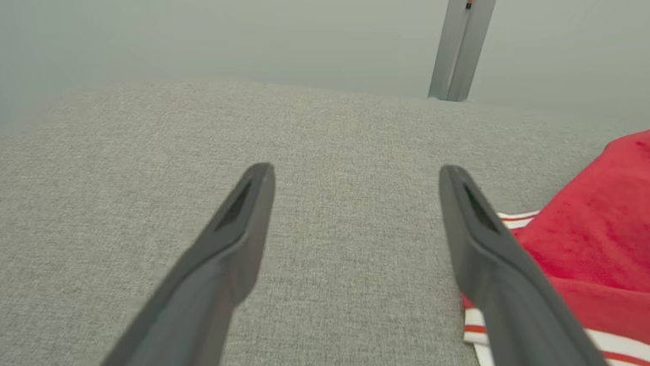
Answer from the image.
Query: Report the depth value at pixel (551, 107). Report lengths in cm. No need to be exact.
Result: 76 centimetres.
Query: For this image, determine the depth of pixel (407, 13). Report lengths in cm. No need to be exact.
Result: 68 centimetres.
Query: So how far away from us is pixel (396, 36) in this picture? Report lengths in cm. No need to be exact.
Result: 70 centimetres.
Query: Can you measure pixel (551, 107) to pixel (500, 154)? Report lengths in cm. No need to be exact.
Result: 52 centimetres.
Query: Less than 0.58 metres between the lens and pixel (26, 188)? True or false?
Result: True.
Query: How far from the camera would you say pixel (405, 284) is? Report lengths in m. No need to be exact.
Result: 0.23 metres.
